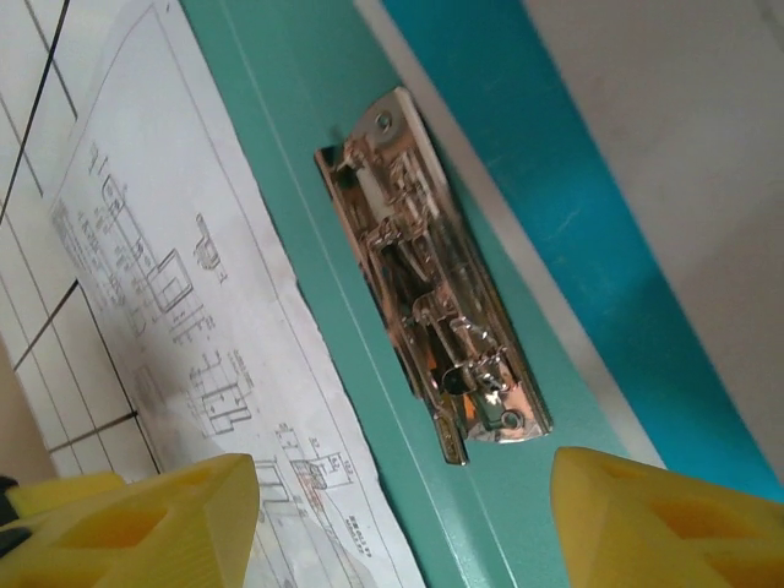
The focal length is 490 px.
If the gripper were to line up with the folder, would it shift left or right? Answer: left
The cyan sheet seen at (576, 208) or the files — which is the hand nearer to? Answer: cyan sheet
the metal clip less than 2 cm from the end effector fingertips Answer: No.
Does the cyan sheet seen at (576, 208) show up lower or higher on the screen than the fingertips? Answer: Higher.
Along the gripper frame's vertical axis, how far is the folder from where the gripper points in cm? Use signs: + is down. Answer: -3.5
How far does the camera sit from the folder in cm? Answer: 16.1
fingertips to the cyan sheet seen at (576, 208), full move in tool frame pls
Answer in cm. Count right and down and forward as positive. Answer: [3.9, -4.2, 3.8]
